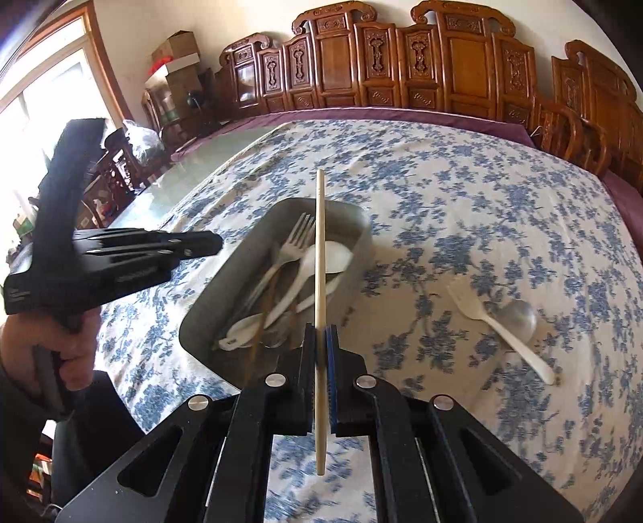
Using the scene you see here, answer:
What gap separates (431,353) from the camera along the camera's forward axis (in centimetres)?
19.2

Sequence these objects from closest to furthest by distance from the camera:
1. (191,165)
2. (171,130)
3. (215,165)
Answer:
(215,165)
(191,165)
(171,130)

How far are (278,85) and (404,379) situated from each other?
1.689m

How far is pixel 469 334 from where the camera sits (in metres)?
0.192

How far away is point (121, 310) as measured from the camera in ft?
1.022

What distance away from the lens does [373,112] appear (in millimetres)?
964

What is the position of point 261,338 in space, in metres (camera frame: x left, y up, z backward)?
(0.054, -0.061, -0.216)

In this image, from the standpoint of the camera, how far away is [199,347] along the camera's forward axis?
0.709 ft

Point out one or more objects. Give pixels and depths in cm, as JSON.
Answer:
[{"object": "pale wooden chopstick", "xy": [320, 250], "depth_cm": 15.0}, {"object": "metal spoon", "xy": [519, 318], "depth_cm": 18.0}, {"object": "metal fork", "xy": [295, 237], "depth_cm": 28.3}, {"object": "grey metal tray", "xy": [225, 282], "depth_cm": 24.3}, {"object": "white plastic fork", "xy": [494, 322], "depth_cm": 18.6}]

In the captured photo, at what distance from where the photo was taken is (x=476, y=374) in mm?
168

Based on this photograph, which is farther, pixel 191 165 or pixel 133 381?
pixel 191 165

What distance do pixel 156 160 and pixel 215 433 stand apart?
1964mm

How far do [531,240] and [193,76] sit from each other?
225.1 centimetres

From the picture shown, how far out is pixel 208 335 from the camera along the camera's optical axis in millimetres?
230

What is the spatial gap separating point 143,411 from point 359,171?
479 millimetres

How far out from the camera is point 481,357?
0.176 m

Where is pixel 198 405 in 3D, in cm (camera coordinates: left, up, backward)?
(3.9, -4.2, -6.3)

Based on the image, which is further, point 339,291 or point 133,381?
point 133,381
